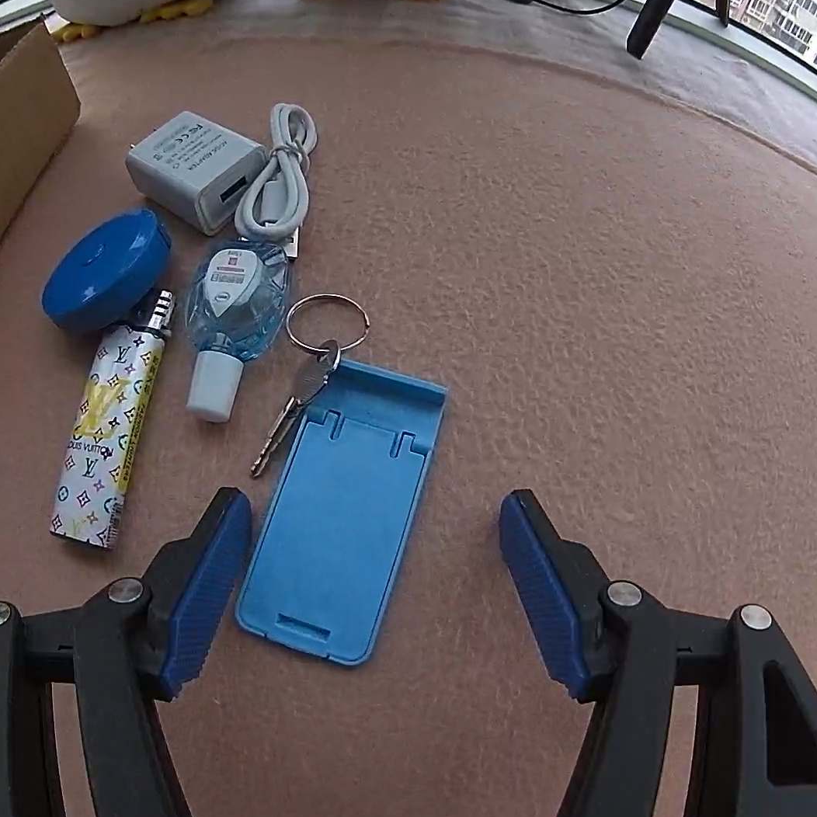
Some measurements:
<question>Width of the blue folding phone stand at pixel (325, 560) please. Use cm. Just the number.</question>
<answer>3.6</answer>
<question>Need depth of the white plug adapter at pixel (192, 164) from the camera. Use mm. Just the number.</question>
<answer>147</answer>
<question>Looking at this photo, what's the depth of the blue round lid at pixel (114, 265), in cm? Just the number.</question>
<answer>12.9</answer>
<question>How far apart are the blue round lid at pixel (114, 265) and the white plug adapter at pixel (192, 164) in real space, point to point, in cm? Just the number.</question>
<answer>4.6</answer>
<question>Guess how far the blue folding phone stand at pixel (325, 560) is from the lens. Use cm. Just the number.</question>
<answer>11.4</answer>
